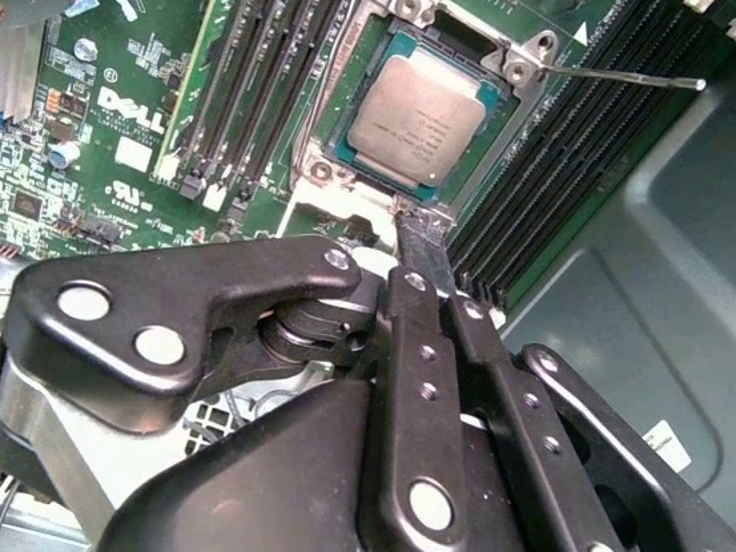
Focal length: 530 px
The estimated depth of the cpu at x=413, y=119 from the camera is 200 millimeters.
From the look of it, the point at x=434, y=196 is 223 millimeters from the camera.
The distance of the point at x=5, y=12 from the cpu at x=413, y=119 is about 128 millimeters.
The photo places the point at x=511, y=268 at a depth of 245 millimeters.
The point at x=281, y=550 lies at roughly 55 millimeters from the camera.
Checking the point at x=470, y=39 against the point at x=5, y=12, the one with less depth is the point at x=5, y=12.
